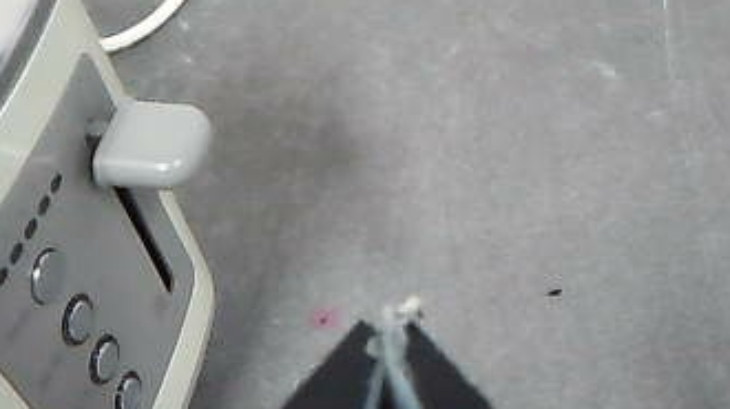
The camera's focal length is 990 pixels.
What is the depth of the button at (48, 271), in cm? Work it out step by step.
Real size ≈ 1.5 cm
Endpoints: (48, 248), (48, 303)
Size in the image = 303 - 248 = 55 px
Depth = focal length × real size / size in the image = 990 × 1.5 / 55 = 27.0 cm
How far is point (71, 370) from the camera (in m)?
0.272
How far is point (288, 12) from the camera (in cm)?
51.0
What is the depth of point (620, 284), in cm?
37.6
